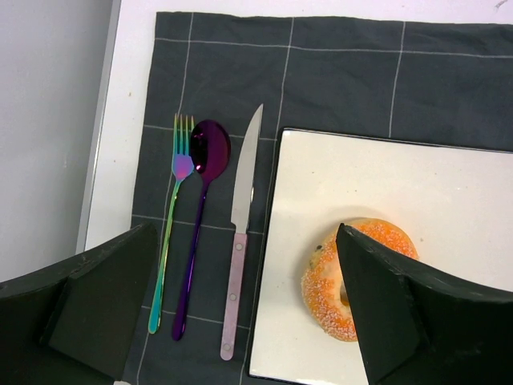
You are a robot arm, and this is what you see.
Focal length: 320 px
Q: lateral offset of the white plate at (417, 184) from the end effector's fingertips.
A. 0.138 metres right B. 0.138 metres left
A
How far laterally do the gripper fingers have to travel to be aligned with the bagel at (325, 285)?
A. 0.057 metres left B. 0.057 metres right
B
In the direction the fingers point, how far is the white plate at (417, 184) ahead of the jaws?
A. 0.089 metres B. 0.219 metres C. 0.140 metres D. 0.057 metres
A
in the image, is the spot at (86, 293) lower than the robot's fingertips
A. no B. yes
B
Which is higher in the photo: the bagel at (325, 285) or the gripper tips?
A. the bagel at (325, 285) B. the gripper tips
B
